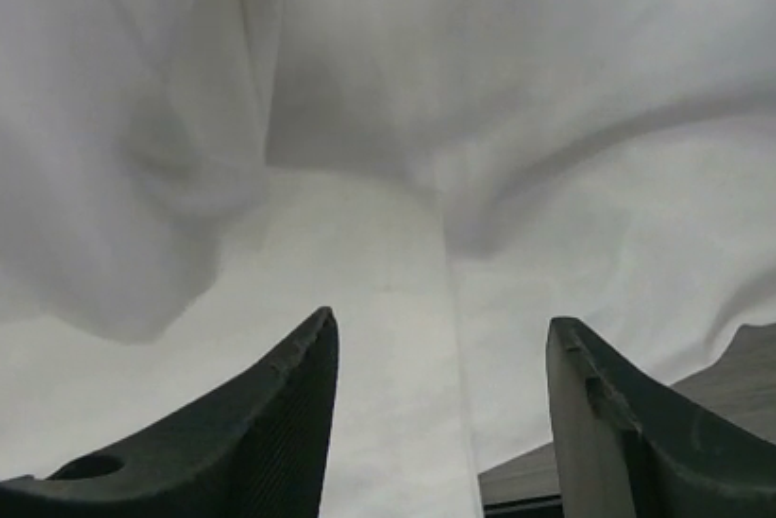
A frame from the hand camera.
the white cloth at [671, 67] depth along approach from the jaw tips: 92 mm
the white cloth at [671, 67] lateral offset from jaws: 63 mm right
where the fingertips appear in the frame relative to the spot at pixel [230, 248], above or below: below
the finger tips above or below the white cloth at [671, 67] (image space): below
